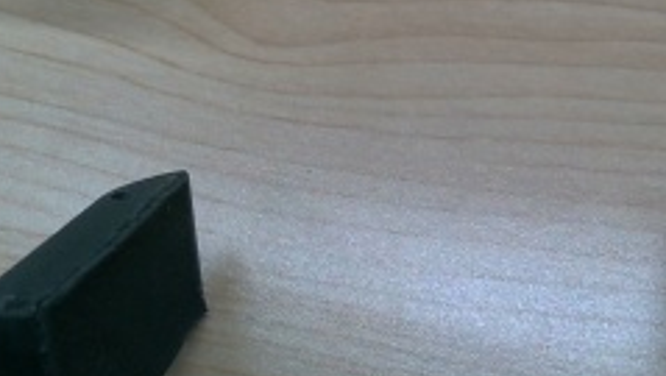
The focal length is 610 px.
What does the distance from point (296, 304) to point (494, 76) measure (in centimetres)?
5.8

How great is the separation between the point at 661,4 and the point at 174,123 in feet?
0.337

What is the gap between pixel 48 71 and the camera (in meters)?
0.129

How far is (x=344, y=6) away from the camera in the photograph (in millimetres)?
128

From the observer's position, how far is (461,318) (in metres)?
0.097

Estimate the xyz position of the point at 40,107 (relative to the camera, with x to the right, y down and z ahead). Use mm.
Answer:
(-56, -16, 125)

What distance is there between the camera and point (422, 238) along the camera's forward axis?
104mm

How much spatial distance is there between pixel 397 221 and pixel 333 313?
19mm

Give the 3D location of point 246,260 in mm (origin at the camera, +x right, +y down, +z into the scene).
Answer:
(-14, 12, 106)

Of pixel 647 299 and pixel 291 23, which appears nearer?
pixel 647 299

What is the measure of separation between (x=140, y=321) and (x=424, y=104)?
0.213 feet

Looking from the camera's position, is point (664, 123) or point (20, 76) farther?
point (20, 76)

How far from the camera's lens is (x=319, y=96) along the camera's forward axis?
0.119 meters

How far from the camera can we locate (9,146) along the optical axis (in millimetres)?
122

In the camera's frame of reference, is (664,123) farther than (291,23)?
No

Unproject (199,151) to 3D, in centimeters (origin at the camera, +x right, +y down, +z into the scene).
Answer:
(-2.4, -0.7, 11.6)

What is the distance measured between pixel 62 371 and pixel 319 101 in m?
0.069

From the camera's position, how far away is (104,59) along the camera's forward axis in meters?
0.128

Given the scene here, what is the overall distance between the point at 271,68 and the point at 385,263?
4.7 cm

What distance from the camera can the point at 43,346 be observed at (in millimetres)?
61

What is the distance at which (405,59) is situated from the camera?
12.0 centimetres
